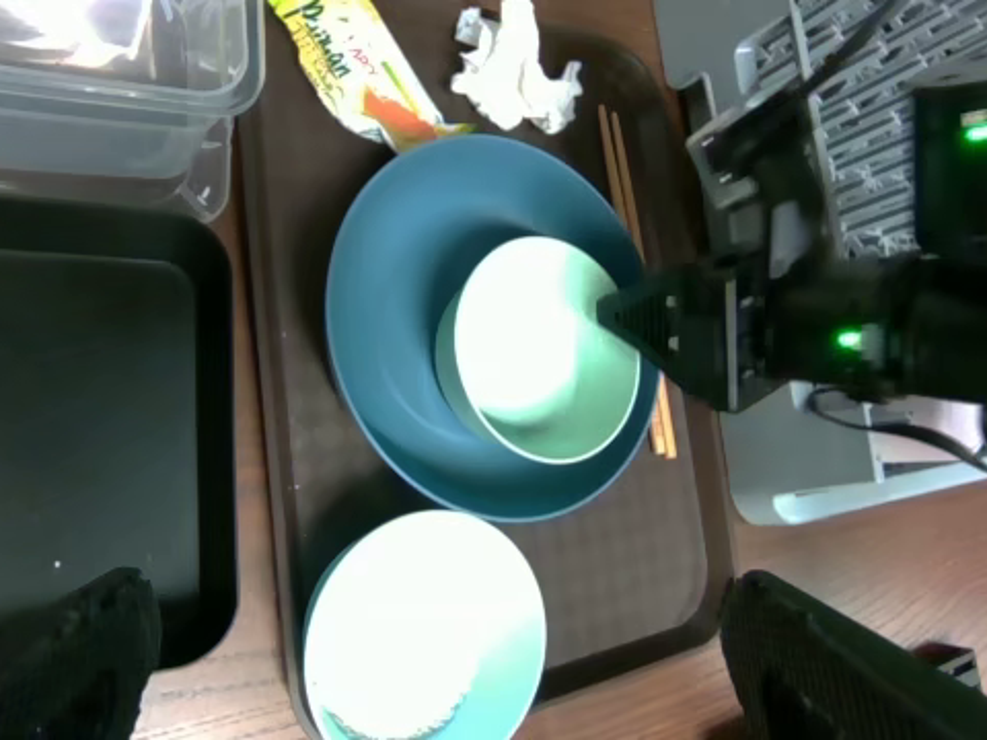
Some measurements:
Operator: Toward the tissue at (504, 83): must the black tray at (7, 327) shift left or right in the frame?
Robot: right
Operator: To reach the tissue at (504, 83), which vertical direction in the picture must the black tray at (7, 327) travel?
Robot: up
